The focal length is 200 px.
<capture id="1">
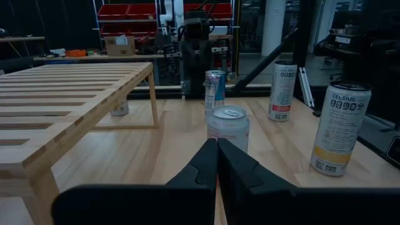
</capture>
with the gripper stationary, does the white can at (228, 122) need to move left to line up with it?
Yes
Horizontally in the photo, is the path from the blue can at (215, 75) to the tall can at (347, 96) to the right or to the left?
right
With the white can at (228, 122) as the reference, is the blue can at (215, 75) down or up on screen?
up
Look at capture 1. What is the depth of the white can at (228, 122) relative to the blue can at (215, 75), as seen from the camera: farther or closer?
closer
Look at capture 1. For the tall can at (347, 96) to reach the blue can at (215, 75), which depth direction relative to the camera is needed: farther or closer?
farther
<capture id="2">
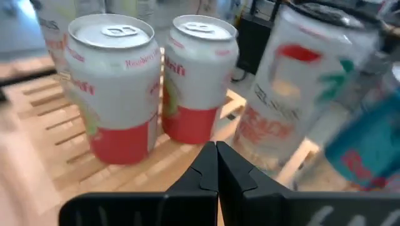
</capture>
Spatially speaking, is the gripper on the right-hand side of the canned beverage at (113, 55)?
Yes
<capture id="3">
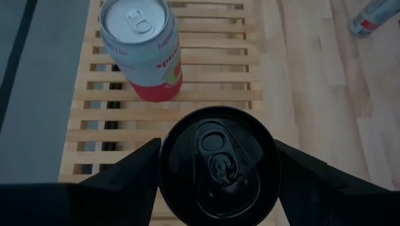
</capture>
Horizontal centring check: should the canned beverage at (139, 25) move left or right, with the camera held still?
right
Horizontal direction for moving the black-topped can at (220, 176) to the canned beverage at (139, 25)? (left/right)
left
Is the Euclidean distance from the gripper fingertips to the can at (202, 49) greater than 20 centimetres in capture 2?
No
